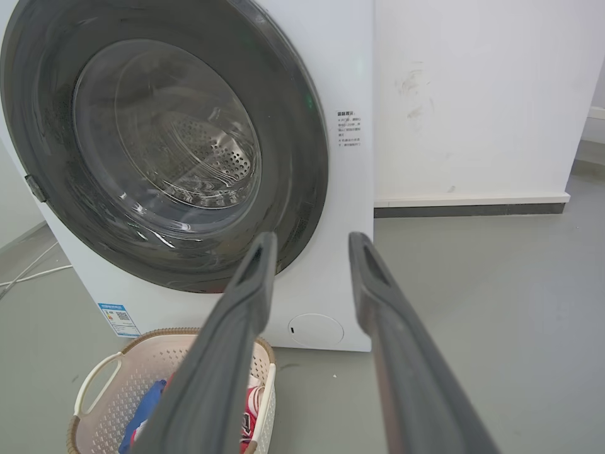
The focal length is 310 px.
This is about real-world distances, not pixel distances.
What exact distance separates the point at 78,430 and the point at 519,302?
3.052 ft

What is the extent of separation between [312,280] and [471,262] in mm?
575

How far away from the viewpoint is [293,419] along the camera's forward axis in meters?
0.587

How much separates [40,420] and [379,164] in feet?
3.568

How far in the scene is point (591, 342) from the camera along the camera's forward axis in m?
0.636

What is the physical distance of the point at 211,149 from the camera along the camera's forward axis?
50.4 cm

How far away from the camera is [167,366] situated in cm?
63.5

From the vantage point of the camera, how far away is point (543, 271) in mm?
831

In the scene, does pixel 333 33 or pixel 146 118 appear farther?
pixel 146 118

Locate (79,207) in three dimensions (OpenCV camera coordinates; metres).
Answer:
(-0.376, -0.034, 0.522)

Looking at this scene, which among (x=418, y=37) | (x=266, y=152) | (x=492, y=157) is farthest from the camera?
(x=492, y=157)

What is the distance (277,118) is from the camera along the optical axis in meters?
0.381

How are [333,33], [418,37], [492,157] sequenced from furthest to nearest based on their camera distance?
[492,157] > [418,37] > [333,33]

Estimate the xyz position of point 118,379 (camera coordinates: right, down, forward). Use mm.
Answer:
(-330, 272, 554)

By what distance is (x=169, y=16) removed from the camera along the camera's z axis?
1.132ft

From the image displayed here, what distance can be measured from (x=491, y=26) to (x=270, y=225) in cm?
84.0

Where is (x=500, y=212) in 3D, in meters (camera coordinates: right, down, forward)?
(0.688, -0.053, 1.068)

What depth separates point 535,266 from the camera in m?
0.851

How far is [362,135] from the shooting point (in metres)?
0.409

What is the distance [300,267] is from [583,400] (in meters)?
0.579

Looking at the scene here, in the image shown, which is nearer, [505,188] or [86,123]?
[86,123]

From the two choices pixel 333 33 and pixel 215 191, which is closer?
pixel 333 33

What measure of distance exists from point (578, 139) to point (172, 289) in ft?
4.028
